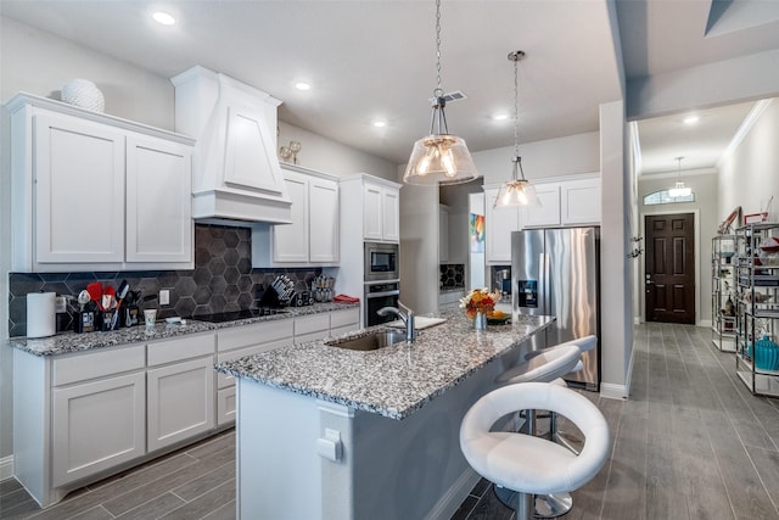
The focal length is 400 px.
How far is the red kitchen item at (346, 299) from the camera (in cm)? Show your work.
Opposite edges: (333, 297), (360, 300)
Physical span ≈ 29.0 cm
Span in pixels = √((360 - 333)² + (300 - 297)²) = 27 px
Depth = focal length · physical span / span in pixels = 400 · 29.0 / 27 = 429.6 cm
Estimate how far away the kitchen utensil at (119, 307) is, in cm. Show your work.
Opposite edges: (125, 279), (114, 329)
Physical span ≈ 34.7 cm
Span in pixels = √((125 - 114)² + (329 - 279)²) = 51 px
Depth = focal length · physical span / span in pixels = 400 · 34.7 / 51 = 272.2 cm
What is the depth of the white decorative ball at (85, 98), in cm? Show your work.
Opposite edges: (61, 87), (105, 100)
Physical span ≈ 28.9 cm
Span in pixels = √((105 - 61)² + (100 - 87)²) = 46 px
Depth = focal length · physical span / span in pixels = 400 · 28.9 / 46 = 251.3 cm
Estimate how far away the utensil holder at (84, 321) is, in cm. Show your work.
Opposite edges: (73, 320), (96, 320)
Physical span ≈ 15.1 cm
Span in pixels = 96 - 73 = 23 px
Depth = focal length · physical span / span in pixels = 400 · 15.1 / 23 = 262.6 cm
